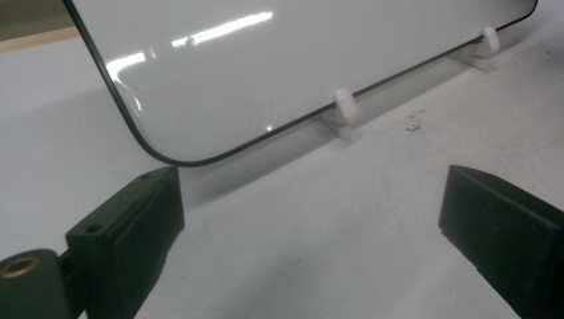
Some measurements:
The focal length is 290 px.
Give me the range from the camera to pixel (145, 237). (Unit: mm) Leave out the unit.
72
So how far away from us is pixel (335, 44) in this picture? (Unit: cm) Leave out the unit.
18.9
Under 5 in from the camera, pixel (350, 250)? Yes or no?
no
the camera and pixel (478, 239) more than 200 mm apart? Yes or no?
no
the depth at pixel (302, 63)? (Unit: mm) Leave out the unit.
180
